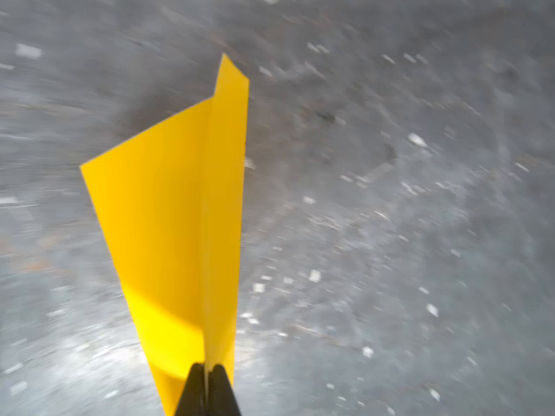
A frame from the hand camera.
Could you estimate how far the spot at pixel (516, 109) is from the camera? About 9.1 inches
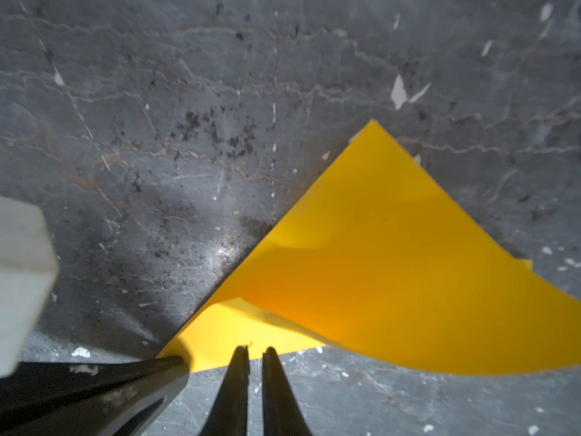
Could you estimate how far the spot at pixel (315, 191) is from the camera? About 3.9 inches
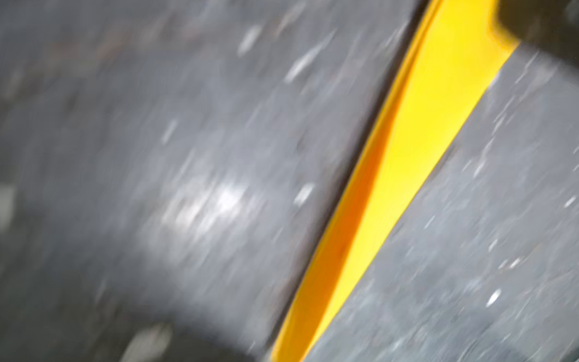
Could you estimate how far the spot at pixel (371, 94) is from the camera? About 3.2 inches
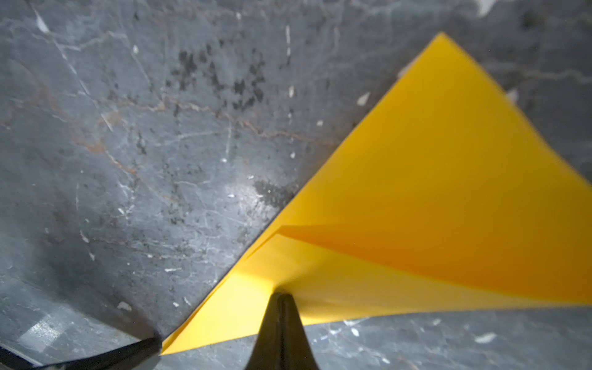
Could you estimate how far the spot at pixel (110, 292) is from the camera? About 5.2 inches
